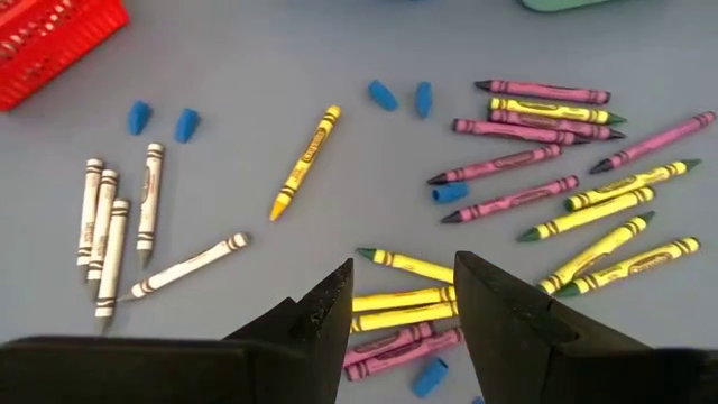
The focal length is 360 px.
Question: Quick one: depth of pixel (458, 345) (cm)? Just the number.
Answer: 21

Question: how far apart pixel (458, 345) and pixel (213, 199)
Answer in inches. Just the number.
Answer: 7

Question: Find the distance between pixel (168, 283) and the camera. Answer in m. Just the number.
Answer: 0.24

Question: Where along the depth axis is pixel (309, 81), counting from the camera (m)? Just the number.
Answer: 0.27

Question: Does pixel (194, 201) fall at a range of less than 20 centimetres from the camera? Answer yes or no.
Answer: no

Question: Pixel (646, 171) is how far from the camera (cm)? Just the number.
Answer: 24

